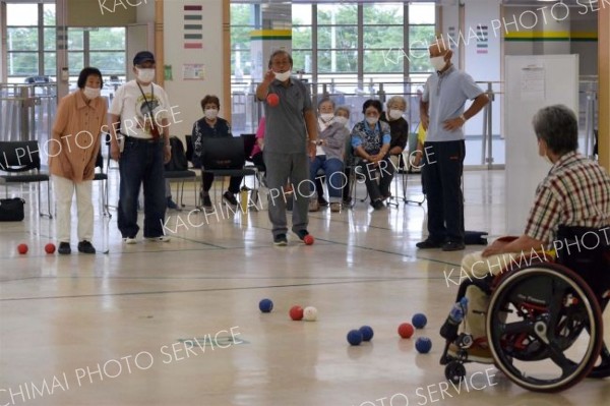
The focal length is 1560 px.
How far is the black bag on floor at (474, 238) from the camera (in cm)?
1277.8
